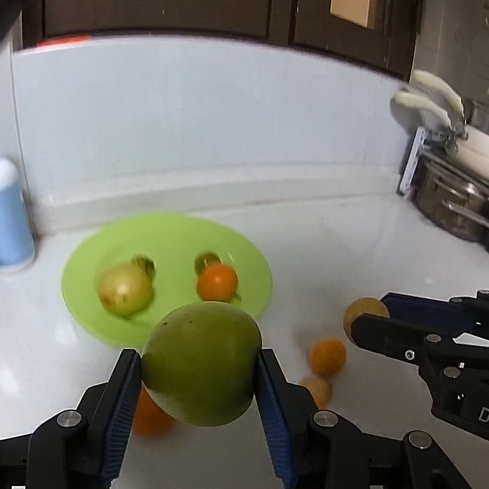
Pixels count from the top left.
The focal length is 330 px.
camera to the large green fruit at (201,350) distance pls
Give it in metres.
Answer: approx. 0.102 m
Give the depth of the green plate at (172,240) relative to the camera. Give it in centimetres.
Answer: approx. 40.3 cm
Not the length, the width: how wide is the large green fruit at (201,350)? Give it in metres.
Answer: approx. 0.038 m
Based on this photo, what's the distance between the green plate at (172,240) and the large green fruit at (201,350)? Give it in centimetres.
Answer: approx. 30.9 cm
